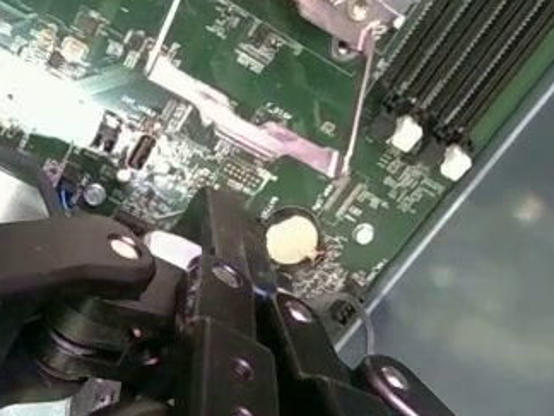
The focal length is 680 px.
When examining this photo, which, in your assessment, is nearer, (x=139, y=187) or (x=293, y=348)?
(x=293, y=348)

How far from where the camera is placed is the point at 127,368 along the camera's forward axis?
0.110 metres

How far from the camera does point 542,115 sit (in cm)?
24.0

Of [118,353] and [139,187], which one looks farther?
[139,187]

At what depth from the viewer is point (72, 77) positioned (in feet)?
0.741

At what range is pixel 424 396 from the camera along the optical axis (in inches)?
4.80

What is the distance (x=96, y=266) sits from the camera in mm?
101

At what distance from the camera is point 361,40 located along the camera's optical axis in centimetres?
22.5

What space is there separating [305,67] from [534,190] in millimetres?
82

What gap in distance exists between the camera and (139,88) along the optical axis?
0.230 metres

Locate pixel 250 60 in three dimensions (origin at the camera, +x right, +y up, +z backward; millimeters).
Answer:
(-10, 49, -232)

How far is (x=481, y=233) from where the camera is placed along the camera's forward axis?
236mm

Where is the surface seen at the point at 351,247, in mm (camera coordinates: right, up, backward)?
(28, -15, -266)

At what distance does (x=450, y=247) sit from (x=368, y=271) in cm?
3.7

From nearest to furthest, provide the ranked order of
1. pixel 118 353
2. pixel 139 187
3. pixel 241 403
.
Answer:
pixel 241 403 < pixel 118 353 < pixel 139 187

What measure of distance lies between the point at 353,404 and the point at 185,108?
15.7cm

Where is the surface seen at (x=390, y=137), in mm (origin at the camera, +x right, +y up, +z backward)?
(37, 23, -235)

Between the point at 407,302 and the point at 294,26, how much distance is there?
0.104 m

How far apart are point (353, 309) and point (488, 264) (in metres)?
0.061

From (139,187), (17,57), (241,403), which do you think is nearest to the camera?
(241,403)

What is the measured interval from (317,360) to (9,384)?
5.1cm

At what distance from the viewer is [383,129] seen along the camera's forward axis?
0.228 metres
